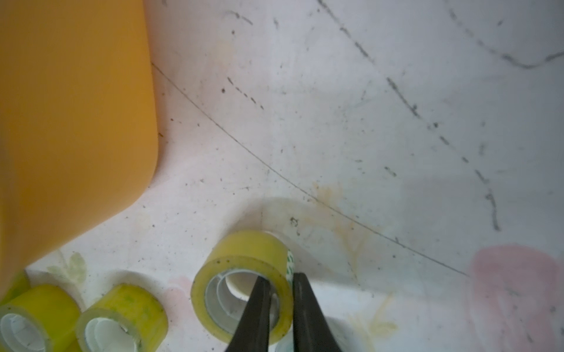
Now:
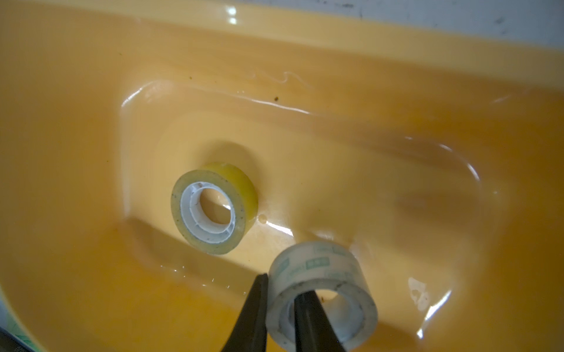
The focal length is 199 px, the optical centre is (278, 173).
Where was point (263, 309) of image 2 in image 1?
on the gripper
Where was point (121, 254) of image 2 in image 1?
out of view
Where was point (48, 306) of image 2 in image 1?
out of view
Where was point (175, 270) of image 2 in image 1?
out of view
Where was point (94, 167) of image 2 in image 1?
out of view
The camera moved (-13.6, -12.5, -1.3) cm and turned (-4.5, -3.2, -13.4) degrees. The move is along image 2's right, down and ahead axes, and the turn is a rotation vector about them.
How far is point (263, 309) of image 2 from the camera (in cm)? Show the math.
Match in image 1: it moves with the camera, so can't triangulate
Depth by eye ≈ 7.3 cm
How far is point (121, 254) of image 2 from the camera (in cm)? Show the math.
Match in image 1: out of view, so can't triangulate
Depth by eye ≈ 14.9 cm
